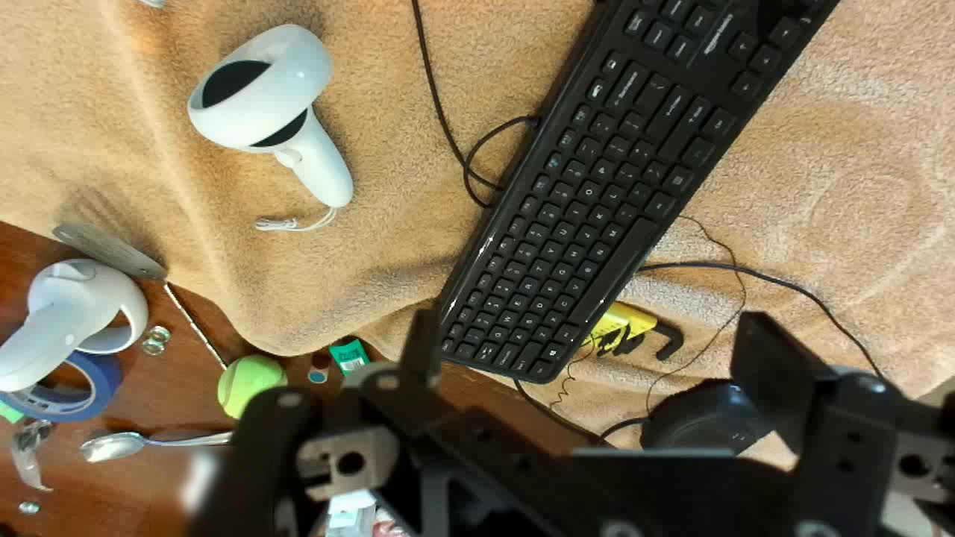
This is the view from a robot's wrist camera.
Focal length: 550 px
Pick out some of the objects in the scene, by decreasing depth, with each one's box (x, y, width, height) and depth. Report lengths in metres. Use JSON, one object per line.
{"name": "metal spoon", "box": [80, 431, 152, 32], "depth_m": 0.616}
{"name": "black computer mouse", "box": [641, 380, 130, 74], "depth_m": 0.553}
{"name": "green small box", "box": [329, 339, 42, 38], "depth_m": 0.538}
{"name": "blue tape roll", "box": [0, 351, 122, 72], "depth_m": 0.536}
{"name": "green tennis ball", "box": [218, 355, 69, 64], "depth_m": 0.515}
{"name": "yellow tool", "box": [591, 302, 92, 59], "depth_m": 0.510}
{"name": "white VR controller", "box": [0, 259, 148, 133], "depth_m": 0.453}
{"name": "beige towel", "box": [0, 0, 955, 430], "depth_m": 0.442}
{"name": "black keyboard", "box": [439, 0, 399, 383], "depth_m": 0.373}
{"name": "white VR controller", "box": [188, 24, 165, 184], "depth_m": 0.316}

